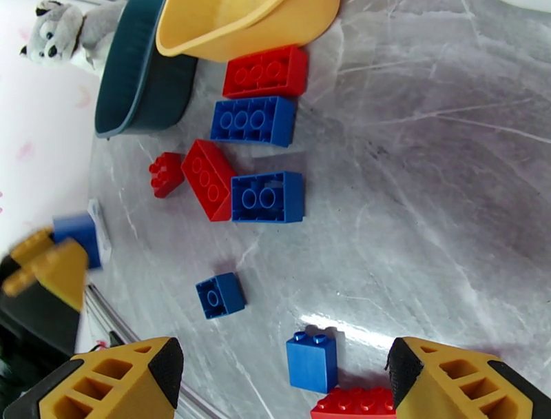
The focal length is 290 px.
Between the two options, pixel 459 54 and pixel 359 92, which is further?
pixel 359 92

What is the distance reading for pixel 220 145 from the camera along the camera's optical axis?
0.243 meters

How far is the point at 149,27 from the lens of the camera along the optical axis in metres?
0.329

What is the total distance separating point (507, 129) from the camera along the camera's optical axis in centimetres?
11.4

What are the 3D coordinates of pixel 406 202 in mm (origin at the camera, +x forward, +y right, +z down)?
(154, 69, -5)

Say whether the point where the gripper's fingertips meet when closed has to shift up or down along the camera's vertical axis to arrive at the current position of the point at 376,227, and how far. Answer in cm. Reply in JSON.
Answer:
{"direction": "up", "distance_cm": 3.9}

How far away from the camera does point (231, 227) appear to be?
23.7 centimetres

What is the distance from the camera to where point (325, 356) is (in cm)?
16.8

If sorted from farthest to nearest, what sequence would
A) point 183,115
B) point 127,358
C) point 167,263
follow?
point 167,263, point 183,115, point 127,358

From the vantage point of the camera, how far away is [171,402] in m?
0.075

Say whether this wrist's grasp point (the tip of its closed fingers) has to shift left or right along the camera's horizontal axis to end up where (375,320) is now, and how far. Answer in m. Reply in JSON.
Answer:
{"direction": "right", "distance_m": 0.055}

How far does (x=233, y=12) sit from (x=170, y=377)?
29.4 centimetres

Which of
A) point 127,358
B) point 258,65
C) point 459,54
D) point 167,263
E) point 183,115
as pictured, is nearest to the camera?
point 127,358

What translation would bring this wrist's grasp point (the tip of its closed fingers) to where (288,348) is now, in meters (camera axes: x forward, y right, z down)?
(0.095, 0.001, 0.046)

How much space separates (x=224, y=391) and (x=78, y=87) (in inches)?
26.89

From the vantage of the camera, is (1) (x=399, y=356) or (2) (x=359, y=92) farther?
(2) (x=359, y=92)

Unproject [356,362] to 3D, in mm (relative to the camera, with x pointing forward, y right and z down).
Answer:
(171, 49, 101)

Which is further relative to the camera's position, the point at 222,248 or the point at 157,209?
the point at 157,209

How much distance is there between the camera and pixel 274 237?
8.28 inches

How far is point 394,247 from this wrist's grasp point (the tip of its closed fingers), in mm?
96

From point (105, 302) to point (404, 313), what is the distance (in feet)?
1.803

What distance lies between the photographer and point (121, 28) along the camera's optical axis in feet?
0.978

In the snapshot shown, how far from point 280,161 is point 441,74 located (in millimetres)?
125

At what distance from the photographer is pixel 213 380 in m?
0.264

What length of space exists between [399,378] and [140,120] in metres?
0.277

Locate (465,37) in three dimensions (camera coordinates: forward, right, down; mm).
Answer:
(121, 110, -104)

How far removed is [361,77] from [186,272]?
0.776ft
